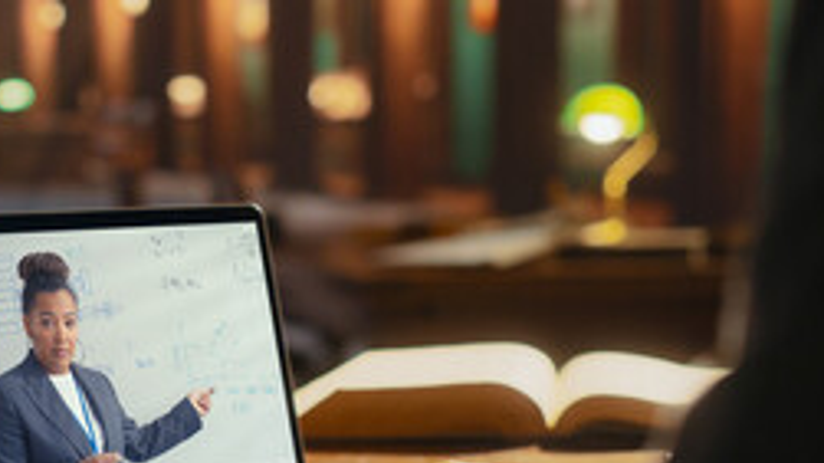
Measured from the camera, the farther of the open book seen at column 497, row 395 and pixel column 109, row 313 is the open book seen at column 497, row 395.
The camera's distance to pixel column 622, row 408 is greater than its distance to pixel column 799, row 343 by 1.2 m.
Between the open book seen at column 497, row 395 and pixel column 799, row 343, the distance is 1.2 m.
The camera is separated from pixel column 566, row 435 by 2.5 m.
